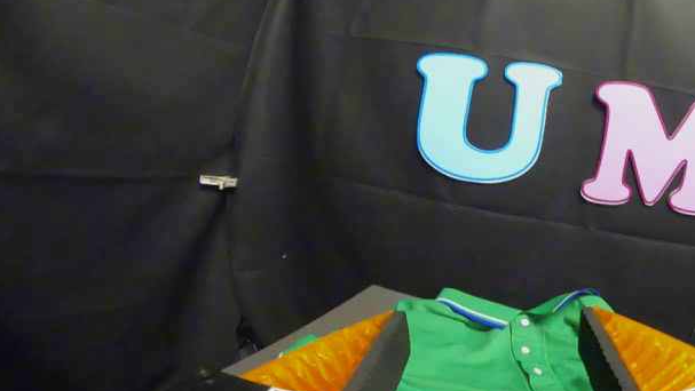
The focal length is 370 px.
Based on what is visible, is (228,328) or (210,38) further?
(228,328)

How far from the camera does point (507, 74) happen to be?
2.430 feet

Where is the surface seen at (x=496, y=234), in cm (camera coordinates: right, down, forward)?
(33.8, 11.1, 80.5)

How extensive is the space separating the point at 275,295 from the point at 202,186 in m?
0.438

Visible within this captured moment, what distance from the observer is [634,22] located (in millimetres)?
561

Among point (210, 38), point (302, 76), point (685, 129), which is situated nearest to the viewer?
point (685, 129)

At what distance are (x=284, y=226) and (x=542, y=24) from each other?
0.947 meters

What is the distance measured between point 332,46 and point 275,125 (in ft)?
0.990

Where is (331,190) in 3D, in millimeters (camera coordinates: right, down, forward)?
(-45, -15, 1018)

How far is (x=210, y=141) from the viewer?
97.7cm

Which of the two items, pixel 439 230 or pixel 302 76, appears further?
pixel 302 76

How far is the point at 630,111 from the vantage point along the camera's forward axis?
60.3 centimetres

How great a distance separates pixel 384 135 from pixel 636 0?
29.61 inches

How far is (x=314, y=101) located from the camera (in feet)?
3.311

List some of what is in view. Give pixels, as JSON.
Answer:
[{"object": "grey tabletop", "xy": [354, 306]}]

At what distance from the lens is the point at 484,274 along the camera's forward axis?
0.834m

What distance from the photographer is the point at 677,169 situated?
562 mm

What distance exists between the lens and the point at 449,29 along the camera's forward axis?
79.8 cm
